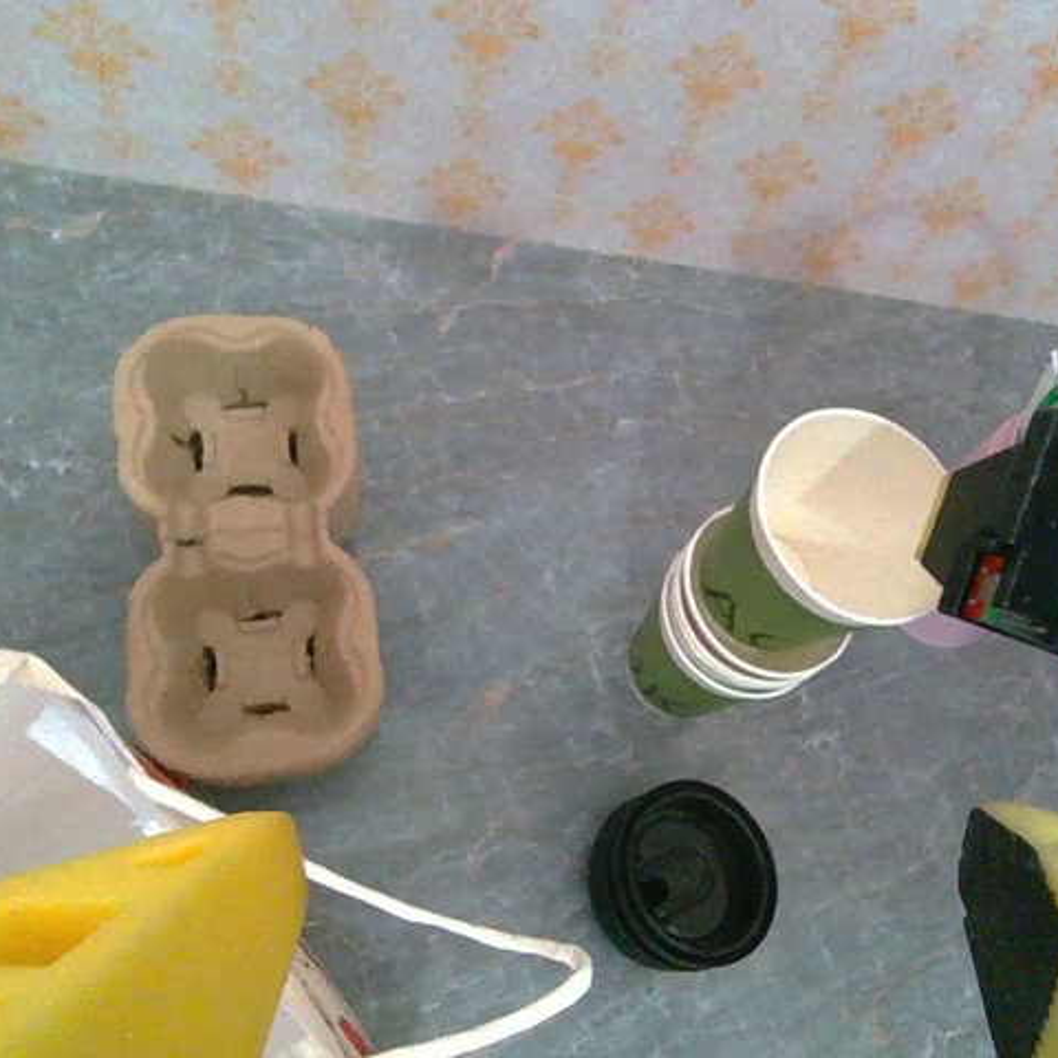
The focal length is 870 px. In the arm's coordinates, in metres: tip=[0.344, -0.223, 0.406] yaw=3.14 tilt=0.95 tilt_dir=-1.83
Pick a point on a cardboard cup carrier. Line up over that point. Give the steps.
Cardboard cup carrier: at (247, 552)
Where the gripper would land: (376, 932)
Gap right in the picture ~ -0.080 m
Gap up in the picture ~ 0.155 m
Picture right, in the arm's axes = (cos(yaw), sin(yaw)) = (cos(3.14), sin(3.14)) = (-1.000, 0.002)
Picture up, in the arm's axes = (-sin(yaw), cos(yaw)) = (-0.002, -1.000)
Move = gap right * picture right + gap up * picture up = -0.080 * (-1.000, 0.002) + 0.155 * (-0.002, -1.000) = (0.080, -0.155) m
Goal = tip + move = (0.344, -0.223) + (0.080, -0.155) = (0.424, -0.378) m
Length of the move = sqrt(0.080**2 + (-0.155)**2) = 0.174 m
Lined up already (within 0.02 m)? 0.174 >= 0.02, so no
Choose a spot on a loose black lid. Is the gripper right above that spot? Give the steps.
Loose black lid: at (684, 878)
Where the gripper would land: (376, 932)
Gap right in the picture ~ 0.150 m
Gap up in the picture ~ 0.025 m
Picture right, in the arm's axes = (cos(yaw), sin(yaw)) = (cos(3.14), sin(3.14)) = (-1.000, 0.002)
Picture up, in the arm's axes = (-sin(yaw), cos(yaw)) = (-0.002, -1.000)
Move = gap right * picture right + gap up * picture up = 0.150 * (-1.000, 0.002) + 0.025 * (-0.002, -1.000) = (-0.150, -0.025) m
Goal = tip + move = (0.344, -0.223) + (-0.150, -0.025) = (0.194, -0.248) m
Length of the move = sqrt((-0.150)**2 + (-0.025)**2) = 0.152 m
Lined up (within 0.02 m)? 0.152 >= 0.02, so no
